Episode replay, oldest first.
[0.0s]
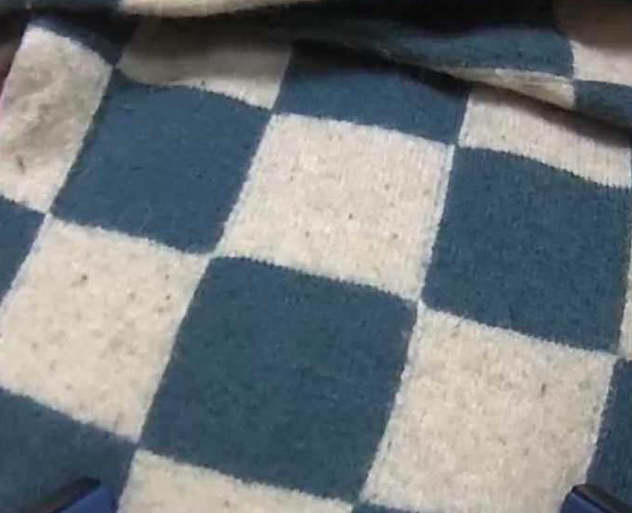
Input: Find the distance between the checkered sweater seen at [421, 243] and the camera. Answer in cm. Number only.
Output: 16.8
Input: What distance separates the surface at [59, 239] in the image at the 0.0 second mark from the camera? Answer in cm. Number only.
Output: 17.3
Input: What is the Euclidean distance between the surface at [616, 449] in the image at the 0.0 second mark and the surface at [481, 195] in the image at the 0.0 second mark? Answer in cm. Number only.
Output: 7.1
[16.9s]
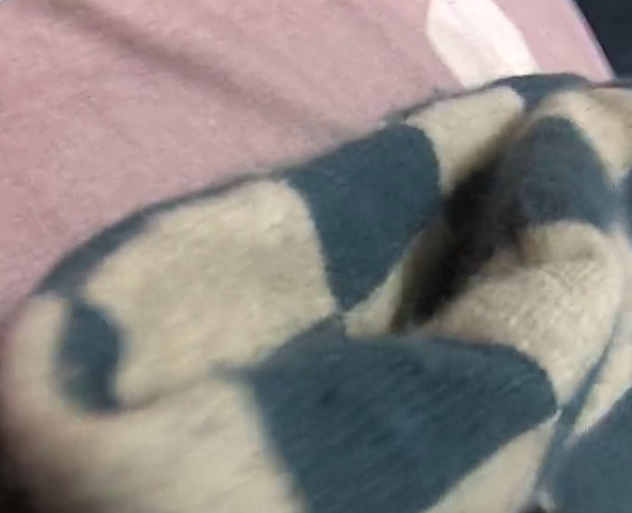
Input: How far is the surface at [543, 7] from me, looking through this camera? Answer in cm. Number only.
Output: 28.7
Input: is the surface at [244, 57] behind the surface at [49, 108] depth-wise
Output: Yes.
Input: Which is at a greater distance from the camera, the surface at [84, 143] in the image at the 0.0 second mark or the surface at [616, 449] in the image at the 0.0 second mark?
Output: surface at [84, 143] in the image at the 0.0 second mark
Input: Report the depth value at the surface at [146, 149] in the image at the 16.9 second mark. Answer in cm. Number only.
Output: 14.0
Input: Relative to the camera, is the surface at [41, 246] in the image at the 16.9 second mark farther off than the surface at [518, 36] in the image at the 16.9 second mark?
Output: No.
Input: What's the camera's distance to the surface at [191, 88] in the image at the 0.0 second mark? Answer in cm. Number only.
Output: 19.3
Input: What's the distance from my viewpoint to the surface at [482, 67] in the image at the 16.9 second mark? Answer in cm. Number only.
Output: 23.2
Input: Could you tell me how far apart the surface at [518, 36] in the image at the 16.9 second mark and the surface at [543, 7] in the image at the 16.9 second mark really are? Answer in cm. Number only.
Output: 4.4
